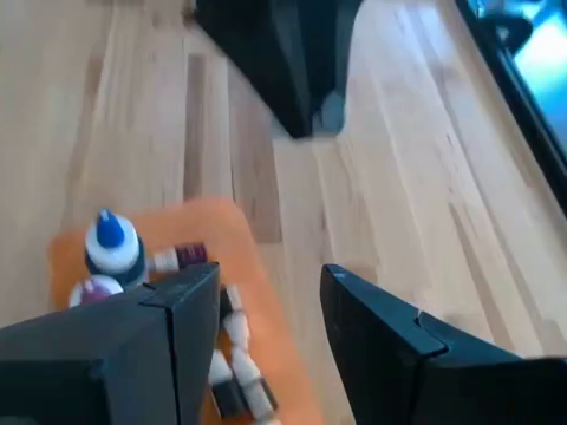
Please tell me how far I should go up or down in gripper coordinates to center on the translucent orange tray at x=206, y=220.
6.7 cm down.

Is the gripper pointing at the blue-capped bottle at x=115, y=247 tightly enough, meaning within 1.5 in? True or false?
False.

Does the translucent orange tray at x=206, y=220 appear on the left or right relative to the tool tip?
Left.

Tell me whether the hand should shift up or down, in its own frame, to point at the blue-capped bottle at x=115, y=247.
Down.

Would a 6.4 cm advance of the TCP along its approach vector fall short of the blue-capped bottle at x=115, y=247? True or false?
True.

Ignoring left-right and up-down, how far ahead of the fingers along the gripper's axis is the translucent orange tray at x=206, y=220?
21.2 cm.

